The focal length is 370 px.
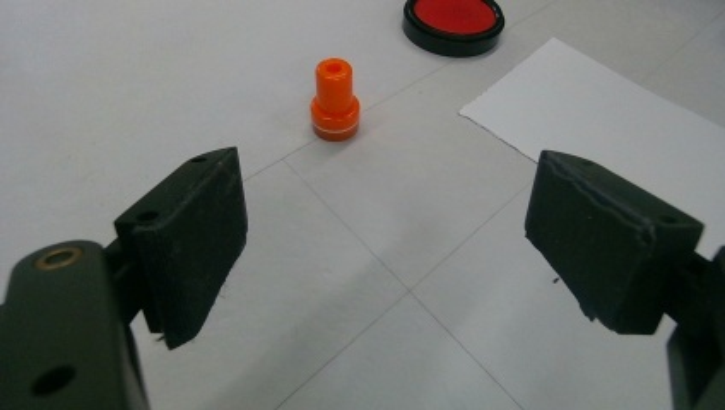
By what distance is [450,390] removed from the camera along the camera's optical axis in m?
0.134

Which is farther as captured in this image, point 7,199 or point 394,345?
point 7,199

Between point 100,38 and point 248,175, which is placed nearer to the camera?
point 248,175

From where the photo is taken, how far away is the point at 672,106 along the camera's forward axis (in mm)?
225

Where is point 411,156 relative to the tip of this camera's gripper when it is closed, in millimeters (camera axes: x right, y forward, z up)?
(21, 87, 21)

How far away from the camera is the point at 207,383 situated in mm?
131

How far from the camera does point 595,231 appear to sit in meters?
0.078

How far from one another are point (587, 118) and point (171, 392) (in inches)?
9.69

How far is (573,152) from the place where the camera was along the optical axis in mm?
201

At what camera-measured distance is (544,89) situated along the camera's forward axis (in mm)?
229

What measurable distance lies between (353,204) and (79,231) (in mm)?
121

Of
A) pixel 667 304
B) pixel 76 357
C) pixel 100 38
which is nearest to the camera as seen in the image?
pixel 76 357

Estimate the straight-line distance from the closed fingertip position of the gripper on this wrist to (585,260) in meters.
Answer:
0.054

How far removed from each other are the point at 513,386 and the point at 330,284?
0.079 meters

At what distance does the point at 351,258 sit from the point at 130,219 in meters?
0.102

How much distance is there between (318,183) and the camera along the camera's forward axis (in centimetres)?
18.2

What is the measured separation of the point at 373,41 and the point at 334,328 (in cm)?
19.1

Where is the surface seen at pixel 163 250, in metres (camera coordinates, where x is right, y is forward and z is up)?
(-0.037, 0.068, -0.008)

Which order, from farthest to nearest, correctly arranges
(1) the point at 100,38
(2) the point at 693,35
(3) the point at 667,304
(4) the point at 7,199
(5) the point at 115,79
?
(2) the point at 693,35
(1) the point at 100,38
(5) the point at 115,79
(4) the point at 7,199
(3) the point at 667,304

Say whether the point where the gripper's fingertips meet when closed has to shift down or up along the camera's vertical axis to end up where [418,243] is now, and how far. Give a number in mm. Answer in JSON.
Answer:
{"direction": "down", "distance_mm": 22}

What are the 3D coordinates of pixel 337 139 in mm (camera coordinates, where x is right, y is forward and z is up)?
(-13, 197, 35)

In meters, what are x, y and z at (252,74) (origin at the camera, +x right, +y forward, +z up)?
(-0.067, 0.226, 0.080)

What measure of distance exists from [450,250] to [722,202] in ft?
0.479

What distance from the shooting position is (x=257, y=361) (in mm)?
136

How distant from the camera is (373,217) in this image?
0.567 ft

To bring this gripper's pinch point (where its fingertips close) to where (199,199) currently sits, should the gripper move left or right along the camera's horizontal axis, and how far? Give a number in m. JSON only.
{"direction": "left", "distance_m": 0.040}

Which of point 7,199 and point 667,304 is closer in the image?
point 667,304
